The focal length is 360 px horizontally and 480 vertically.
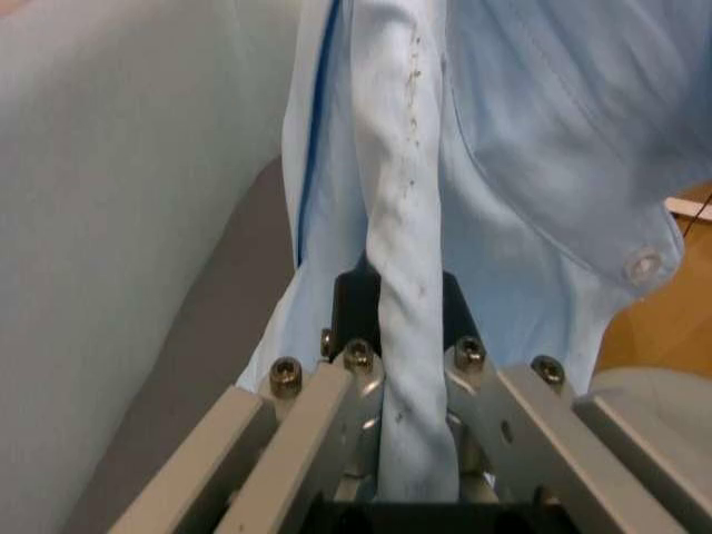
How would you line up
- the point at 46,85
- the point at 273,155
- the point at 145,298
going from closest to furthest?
the point at 46,85 < the point at 145,298 < the point at 273,155

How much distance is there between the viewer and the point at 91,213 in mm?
498

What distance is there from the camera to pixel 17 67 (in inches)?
16.31

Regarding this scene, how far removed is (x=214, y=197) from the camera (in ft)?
2.43

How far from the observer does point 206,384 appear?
23.40 inches

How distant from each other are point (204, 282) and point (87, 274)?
22.1cm

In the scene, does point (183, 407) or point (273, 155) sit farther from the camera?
point (273, 155)

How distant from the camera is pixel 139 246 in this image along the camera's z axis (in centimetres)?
58.2

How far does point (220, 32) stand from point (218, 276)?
1.168ft

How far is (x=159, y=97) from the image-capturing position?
0.58m

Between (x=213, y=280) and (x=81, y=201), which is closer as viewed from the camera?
(x=81, y=201)

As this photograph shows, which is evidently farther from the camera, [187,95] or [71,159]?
[187,95]

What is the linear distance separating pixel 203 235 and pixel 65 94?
0.30m

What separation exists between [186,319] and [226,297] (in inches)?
3.02

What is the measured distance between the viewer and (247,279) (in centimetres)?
70.0

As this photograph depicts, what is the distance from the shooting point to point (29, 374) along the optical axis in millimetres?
445

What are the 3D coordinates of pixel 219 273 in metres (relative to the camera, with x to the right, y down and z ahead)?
(-0.263, 0.007, 0.714)

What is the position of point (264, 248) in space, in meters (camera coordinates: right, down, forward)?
(-0.180, -0.031, 0.736)

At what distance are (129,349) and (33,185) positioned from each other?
235 mm

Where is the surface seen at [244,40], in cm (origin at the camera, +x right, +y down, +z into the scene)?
(-22.4, -35.3, 74.1)

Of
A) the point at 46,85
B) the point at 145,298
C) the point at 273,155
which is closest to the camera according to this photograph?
the point at 46,85

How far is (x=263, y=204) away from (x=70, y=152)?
375 mm

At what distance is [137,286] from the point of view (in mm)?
587
